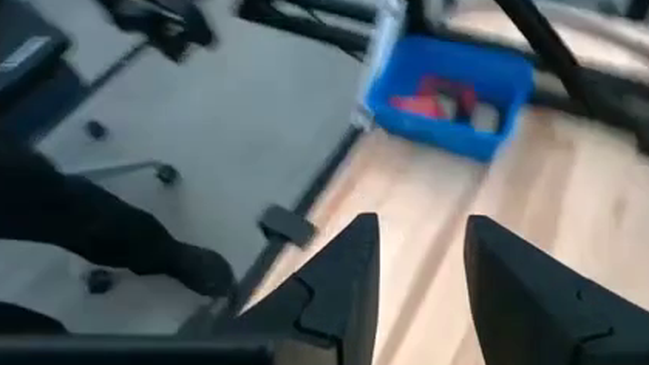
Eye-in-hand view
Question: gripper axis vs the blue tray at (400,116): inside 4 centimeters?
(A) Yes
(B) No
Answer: (B) No

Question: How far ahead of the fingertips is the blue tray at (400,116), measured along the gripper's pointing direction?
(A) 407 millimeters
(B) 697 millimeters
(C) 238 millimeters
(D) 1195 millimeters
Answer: (A) 407 millimeters

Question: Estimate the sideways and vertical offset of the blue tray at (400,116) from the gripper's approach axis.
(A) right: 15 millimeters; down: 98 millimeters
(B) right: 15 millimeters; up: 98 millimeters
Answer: (A) right: 15 millimeters; down: 98 millimeters

